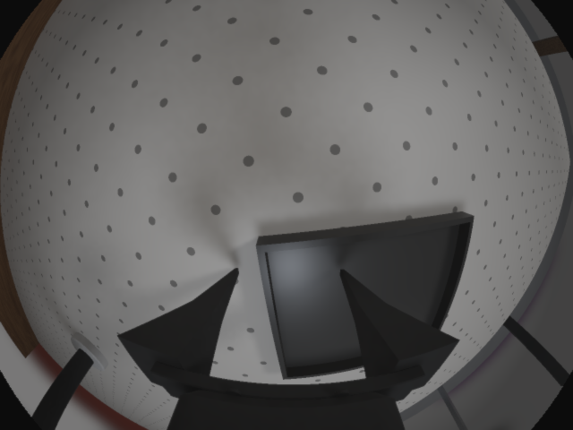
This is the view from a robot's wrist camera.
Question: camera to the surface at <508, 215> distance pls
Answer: ~14.4 cm

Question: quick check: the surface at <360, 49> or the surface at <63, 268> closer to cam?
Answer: The surface at <360, 49>

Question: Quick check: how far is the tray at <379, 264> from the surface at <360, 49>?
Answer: ~16.5 cm

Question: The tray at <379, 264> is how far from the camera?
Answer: ~14.5 cm

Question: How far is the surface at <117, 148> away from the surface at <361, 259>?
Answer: ~21.4 cm

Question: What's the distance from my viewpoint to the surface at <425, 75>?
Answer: ~10.9 cm

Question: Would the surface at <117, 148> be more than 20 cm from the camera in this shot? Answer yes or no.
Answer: No

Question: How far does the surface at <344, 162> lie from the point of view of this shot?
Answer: ~12.8 cm

